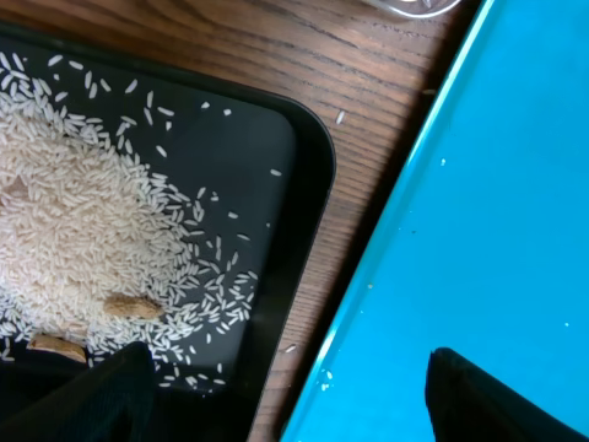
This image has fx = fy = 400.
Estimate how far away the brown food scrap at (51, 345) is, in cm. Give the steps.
Real span: about 2.7 cm
Edges: (31, 340), (85, 354)
Span in the image = sqrt((85 - 31)^2 + (354 - 340)^2) = 56 px
Depth = focal length * real span / span in the image = 400 * 2.7 / 56 = 19.3 cm
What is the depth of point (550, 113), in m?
0.184
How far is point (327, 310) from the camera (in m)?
0.219
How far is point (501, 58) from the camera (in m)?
0.172
